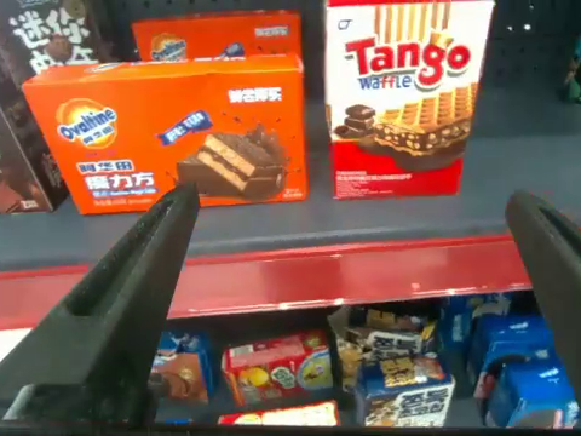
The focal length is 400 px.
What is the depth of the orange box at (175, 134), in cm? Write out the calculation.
Real span ≈ 17.4 cm
Opposite edges: (48, 141), (304, 128)
Apparent span = sqrt((304 - 48)^2 + (141 - 128)^2) = 256 px
Depth = focal length * real span / apparent span = 400 * 17.4 / 256 = 27.2 cm
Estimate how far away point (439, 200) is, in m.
0.305
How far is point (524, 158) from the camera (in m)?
0.355
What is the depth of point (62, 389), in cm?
6.5
